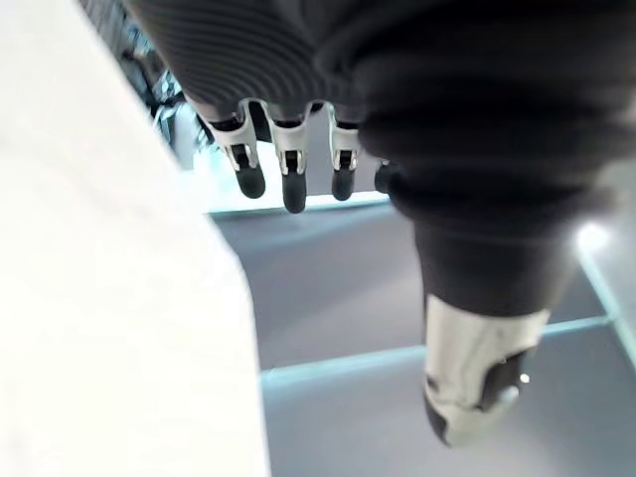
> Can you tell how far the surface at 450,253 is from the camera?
Looks like 66 millimeters.
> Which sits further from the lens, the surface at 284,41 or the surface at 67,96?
The surface at 67,96 is more distant.
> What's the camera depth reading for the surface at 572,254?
Around 62 millimeters.
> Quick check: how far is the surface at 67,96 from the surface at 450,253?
Somewhere around 183 millimeters.
